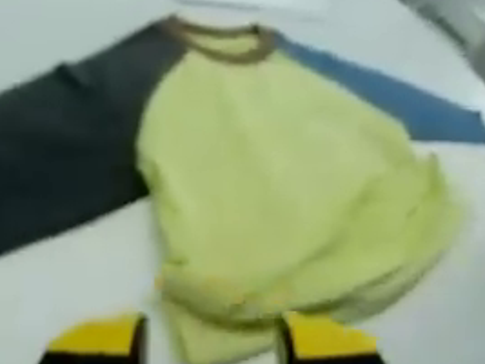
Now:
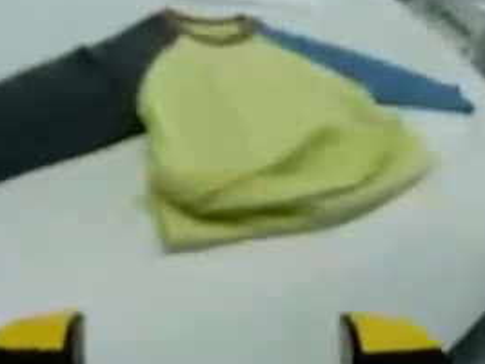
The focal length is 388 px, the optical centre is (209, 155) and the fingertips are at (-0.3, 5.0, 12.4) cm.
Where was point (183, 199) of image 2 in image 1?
[206, 310]
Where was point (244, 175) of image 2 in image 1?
[278, 270]
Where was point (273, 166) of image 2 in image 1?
[311, 250]
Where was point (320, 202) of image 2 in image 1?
[364, 293]
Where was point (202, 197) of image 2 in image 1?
[231, 308]
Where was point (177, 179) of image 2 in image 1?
[197, 285]
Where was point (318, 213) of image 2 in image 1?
[360, 304]
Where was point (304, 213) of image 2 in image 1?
[344, 307]
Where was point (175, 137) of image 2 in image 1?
[187, 204]
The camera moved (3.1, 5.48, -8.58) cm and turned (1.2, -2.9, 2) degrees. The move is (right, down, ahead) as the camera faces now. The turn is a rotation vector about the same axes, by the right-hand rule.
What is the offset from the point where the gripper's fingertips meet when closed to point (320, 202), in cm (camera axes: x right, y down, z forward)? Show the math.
Same point in image 1: (364, 293)
Lens distortion: too large to triangulate
Depth by eye ≈ 31.6 cm
Right of the camera ≈ 9.3 cm
Down from the camera ≈ 4.0 cm
Offset = (right, down, depth) - fingertips = (9.3, 4.0, 31.6) - (-0.3, 5.0, 12.4) = (9.6, -1.0, 19.2) cm
Between the fingers? no
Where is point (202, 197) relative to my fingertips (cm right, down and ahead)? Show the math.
Same point in image 1: (231, 308)
Lens distortion: small
Corrected for the turn = (231, 308) rotated by (-1.2, 2.9, -2) degrees = (257, 317)
Parallax in y = 317 - 197 = 120 px
Pixels from centre = 317 - 155 = 162 px
Depth = (focal length × move down - pixels from centre × move ahead) / parallax = (388 × 5.48 - 162 × (-8.58)) / 120 = (2126.24 - (-1389.96)) / 120 = 3516.2 / 120 = 29.3 cm
Right of the camera = (x - centre x) × depth / focal length = (202 - 209) × 29.3 / 388 = -0.5 cm
Down from the camera = (y - centre y) × depth / focal length = (197 - 155) × 29.3 / 388 = 3.2 cm
Offset = (right, down, depth) - fingertips = (-0.5, 3.2, 29.3) - (-0.3, 5.0, 12.4) = (-0.2, -1.8, 16.9) cm
Between the fingers? no
